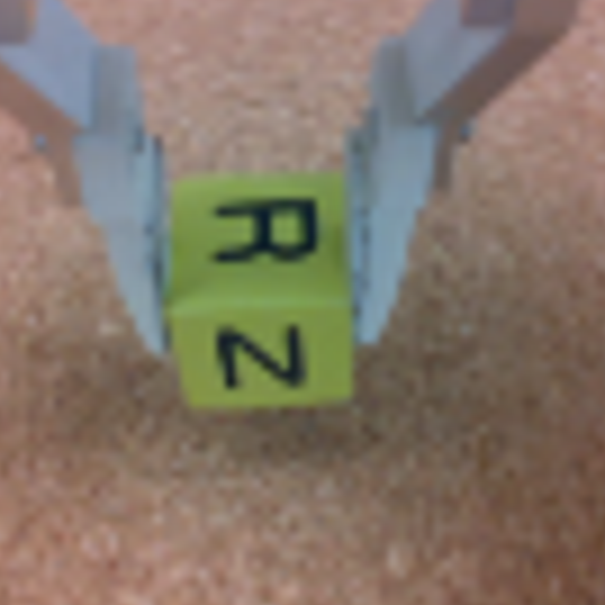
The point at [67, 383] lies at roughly 25.0 cm from the camera.
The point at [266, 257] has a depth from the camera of 17.9 cm.
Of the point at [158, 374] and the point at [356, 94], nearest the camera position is the point at [158, 374].
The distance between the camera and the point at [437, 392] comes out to 24.8 cm.
